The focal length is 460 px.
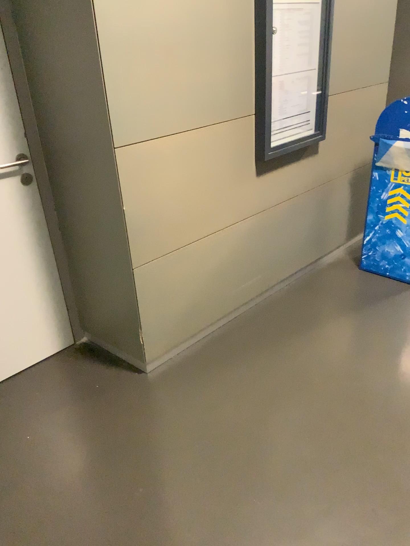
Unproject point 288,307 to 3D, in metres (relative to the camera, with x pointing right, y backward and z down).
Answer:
(0.49, -2.65, 0.23)

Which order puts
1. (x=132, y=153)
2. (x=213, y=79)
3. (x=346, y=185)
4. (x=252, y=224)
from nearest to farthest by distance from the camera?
(x=132, y=153)
(x=213, y=79)
(x=252, y=224)
(x=346, y=185)

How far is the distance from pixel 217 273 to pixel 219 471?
3.23 feet

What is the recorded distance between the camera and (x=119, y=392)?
209 cm

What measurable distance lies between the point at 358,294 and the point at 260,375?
3.11 ft

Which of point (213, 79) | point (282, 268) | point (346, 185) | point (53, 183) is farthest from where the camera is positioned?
point (346, 185)

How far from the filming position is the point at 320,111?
8.25 feet

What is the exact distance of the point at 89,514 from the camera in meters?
1.56

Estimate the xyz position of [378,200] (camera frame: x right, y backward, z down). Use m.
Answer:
(1.04, -2.72, -0.40)

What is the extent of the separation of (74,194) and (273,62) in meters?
1.11

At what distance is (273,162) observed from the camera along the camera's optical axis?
7.70ft

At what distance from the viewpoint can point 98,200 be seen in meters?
1.87

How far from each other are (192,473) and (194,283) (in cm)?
88

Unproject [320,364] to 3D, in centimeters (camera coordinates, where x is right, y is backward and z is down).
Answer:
(56, -219, 47)

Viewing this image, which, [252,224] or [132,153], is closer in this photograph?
[132,153]

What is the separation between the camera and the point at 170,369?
2232 millimetres

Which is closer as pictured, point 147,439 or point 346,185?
point 147,439

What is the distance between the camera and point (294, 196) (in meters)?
2.63

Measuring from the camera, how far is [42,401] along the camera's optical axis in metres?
2.06

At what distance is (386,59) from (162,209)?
6.42ft

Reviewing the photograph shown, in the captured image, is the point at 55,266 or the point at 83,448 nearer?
the point at 83,448

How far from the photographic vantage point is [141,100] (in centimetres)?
171

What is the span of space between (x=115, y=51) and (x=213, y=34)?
497 millimetres
